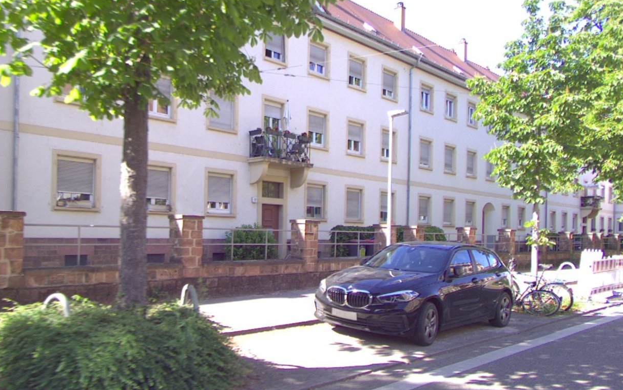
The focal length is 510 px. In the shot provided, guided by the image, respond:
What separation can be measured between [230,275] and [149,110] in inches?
242

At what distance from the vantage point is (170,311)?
8.18 meters

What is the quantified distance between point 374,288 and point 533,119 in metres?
7.74

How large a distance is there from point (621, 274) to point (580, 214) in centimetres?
3529

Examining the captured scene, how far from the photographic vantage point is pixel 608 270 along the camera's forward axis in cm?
1517

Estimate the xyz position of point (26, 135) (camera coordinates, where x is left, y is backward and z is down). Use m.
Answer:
(7.84, -13.25, -1.62)

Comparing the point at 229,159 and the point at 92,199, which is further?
the point at 229,159

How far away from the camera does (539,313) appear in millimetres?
11026

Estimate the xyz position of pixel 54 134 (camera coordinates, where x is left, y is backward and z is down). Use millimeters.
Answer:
(7353, -13844, -1694)

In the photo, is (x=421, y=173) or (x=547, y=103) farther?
(x=421, y=173)

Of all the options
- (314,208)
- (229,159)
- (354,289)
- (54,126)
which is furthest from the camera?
(314,208)

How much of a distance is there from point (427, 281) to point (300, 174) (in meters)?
13.4

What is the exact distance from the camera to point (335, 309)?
7660mm

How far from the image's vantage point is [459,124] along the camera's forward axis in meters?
32.0

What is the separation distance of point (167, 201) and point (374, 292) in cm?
1116

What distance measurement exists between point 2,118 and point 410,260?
11148mm

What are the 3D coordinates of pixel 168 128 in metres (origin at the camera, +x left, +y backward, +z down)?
(4.80, -16.75, -2.16)

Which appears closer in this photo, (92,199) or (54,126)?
(54,126)

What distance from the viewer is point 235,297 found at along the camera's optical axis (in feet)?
33.4

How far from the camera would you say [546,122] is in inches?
495

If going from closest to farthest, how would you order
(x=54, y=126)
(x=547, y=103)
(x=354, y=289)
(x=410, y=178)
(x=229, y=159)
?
(x=354, y=289), (x=547, y=103), (x=54, y=126), (x=229, y=159), (x=410, y=178)

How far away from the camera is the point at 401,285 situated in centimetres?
738

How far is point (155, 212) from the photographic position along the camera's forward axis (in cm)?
1620
